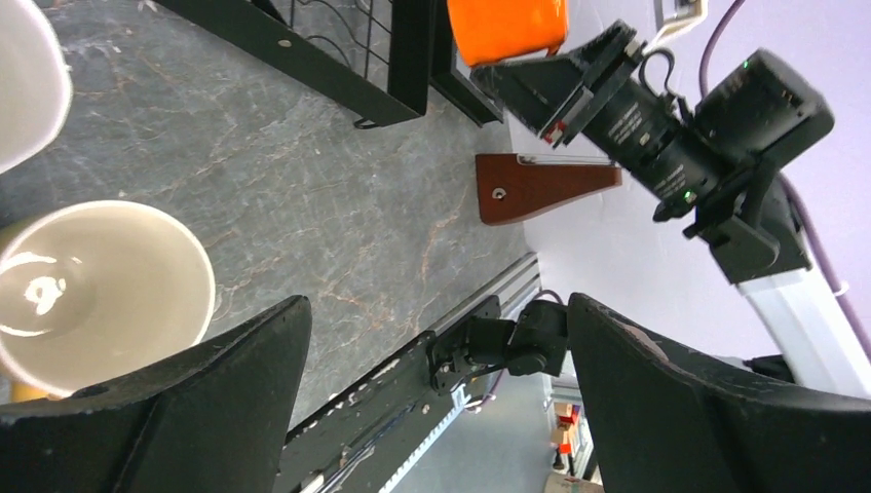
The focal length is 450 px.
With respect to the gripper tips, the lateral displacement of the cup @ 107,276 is 18.4cm to the left.
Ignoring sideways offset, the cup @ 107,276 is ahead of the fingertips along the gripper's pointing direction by 6.4cm.
